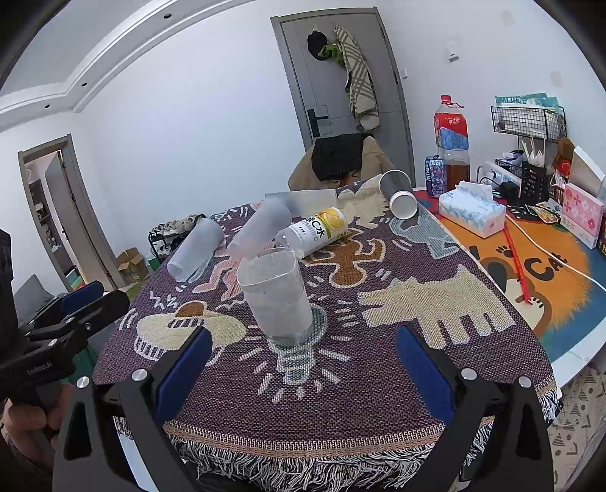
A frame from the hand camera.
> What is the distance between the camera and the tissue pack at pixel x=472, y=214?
0.36 m.
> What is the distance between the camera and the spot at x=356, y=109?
1.44 m.
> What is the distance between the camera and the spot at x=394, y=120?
1.54 m.
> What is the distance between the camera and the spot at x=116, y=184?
1.83 m.
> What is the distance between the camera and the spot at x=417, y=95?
1.21 m.
